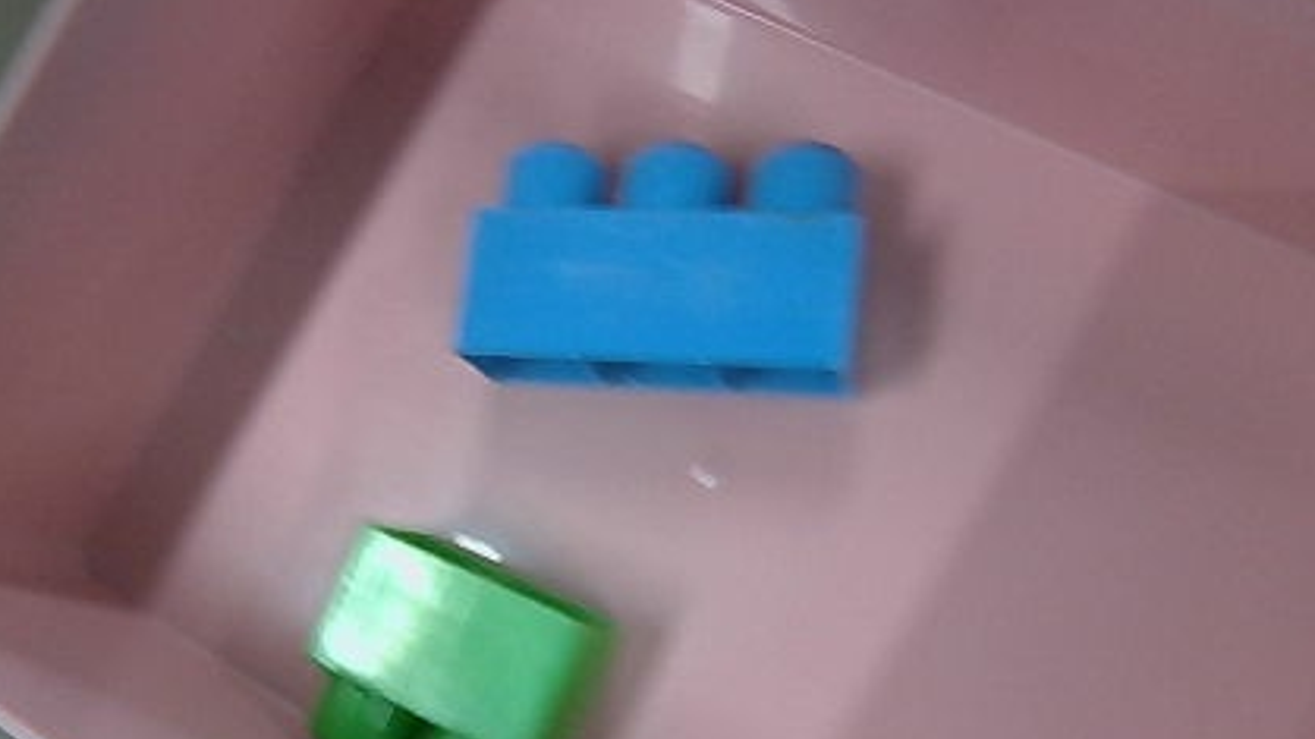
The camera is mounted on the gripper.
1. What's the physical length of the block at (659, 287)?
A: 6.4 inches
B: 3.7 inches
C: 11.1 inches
B
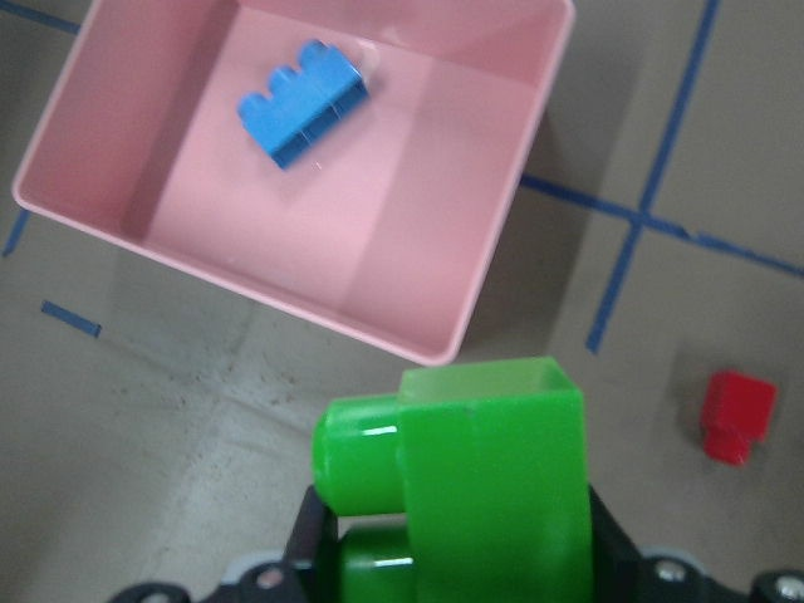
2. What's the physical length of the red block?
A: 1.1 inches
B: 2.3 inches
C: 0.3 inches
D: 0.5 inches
B
